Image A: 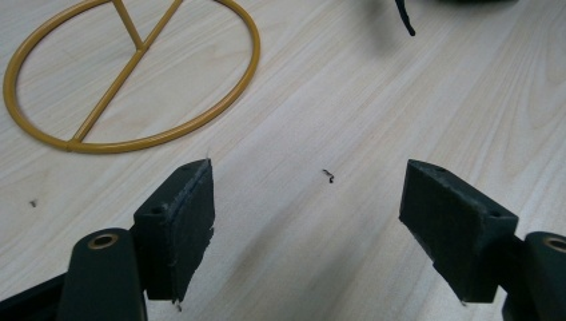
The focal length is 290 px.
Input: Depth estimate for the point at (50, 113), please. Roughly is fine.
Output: 170 mm
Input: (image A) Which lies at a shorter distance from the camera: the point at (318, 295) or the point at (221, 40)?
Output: The point at (318, 295)
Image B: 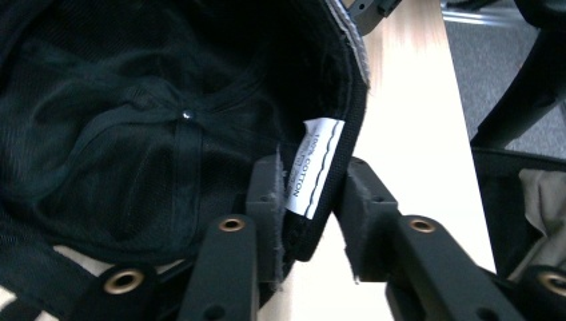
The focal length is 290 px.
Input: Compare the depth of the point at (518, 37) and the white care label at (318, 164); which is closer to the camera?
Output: The white care label at (318, 164)
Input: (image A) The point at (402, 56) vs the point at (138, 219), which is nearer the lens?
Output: The point at (138, 219)
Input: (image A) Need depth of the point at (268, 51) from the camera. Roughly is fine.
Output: 196 mm
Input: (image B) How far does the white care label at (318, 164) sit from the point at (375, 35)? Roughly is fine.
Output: 171 mm
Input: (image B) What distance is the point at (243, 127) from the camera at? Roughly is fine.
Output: 173 mm
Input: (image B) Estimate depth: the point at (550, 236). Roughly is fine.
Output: 244 mm
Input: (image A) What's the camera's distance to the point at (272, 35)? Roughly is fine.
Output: 205 mm
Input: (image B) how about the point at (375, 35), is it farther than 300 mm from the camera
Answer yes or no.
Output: No
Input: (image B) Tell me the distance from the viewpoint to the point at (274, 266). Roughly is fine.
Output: 80 mm
